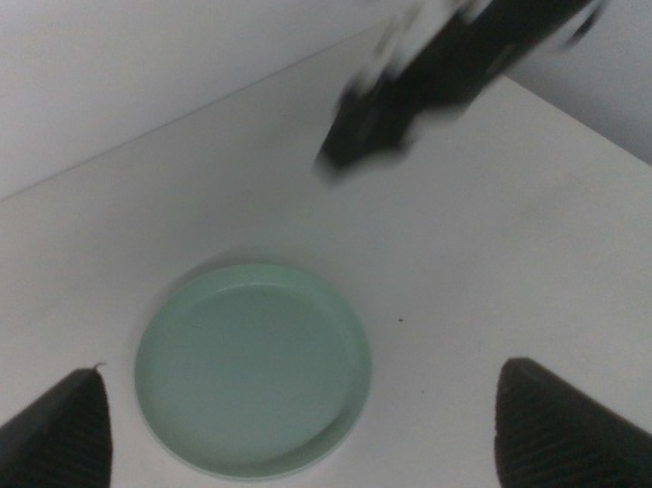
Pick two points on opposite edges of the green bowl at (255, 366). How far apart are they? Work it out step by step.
Physical size ≈ 19.4 cm
Edge pixels: (135, 372), (369, 372)
Apparent size = 369 - 135 = 234 px
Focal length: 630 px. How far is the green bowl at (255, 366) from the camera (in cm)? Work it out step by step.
Depth = focal length × physical size / apparent size = 630 × 19.4 / 234 = 52.2 cm
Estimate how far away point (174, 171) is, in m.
0.71
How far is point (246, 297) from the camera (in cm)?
58.8
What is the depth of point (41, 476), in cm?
9.0
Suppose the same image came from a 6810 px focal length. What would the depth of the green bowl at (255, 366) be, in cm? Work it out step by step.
Depth = focal length × physical size / apparent size = 6810 × 19.4 / 234 = 564.6 cm
